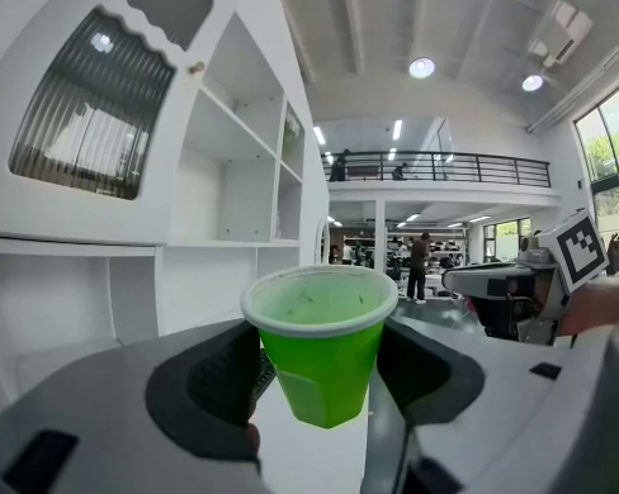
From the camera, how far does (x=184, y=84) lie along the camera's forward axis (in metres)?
0.233

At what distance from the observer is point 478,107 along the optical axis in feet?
9.512

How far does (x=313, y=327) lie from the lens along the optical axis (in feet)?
0.259

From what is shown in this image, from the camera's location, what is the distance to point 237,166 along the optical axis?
26.97 inches

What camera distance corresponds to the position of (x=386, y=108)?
3.496m

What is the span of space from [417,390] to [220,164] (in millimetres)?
825

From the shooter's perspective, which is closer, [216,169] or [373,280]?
[373,280]

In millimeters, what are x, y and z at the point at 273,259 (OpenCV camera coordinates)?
(-187, 64, 984)

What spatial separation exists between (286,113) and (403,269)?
14.835 feet

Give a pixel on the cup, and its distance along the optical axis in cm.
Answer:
(321,347), 8.2 cm

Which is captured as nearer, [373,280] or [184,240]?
[373,280]

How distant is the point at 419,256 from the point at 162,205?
4372mm

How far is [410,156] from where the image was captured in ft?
13.622

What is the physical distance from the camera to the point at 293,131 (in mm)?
796

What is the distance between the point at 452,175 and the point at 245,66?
16.133 feet

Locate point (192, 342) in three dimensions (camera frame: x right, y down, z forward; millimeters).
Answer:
(-53, 44, 76)

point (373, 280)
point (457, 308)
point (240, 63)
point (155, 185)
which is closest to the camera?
point (373, 280)

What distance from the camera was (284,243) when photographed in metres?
0.761
